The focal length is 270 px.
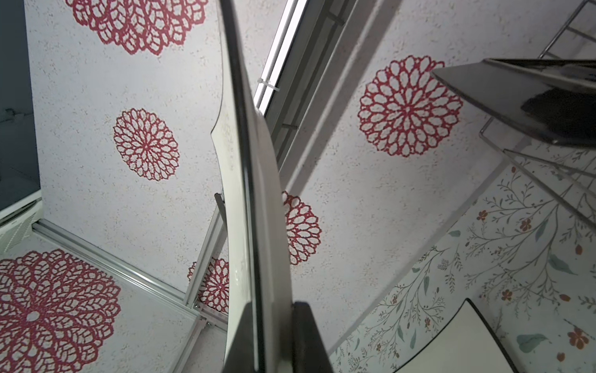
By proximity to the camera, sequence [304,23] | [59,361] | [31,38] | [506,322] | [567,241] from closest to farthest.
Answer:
1. [567,241]
2. [506,322]
3. [304,23]
4. [31,38]
5. [59,361]

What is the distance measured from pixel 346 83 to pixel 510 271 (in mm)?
350

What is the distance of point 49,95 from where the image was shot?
56.3 centimetres

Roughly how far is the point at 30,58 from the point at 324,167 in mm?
686

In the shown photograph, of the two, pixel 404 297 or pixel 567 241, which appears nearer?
pixel 567 241

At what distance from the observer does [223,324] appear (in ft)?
2.684

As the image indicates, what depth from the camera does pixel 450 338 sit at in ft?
1.352

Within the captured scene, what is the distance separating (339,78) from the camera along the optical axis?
476mm

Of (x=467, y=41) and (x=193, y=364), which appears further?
(x=193, y=364)

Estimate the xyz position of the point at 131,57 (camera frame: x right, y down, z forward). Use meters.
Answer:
(-0.338, -0.245, 0.497)

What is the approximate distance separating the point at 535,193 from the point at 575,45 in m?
0.219

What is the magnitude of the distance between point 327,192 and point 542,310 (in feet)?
1.157

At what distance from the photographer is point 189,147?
57.8cm

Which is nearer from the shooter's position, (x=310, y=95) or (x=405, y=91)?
(x=310, y=95)

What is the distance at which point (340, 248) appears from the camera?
0.648m

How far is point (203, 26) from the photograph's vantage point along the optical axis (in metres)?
0.456

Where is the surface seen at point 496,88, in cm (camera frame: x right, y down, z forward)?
(13.6, -6.4, 19.0)

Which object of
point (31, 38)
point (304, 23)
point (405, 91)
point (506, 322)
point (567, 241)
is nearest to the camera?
point (567, 241)

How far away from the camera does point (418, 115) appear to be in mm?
488

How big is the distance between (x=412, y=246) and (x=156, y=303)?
2.376ft

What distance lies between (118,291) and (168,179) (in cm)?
39.2

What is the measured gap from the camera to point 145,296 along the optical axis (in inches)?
30.95

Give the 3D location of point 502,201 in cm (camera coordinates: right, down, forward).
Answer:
(30.8, 2.0, 43.2)
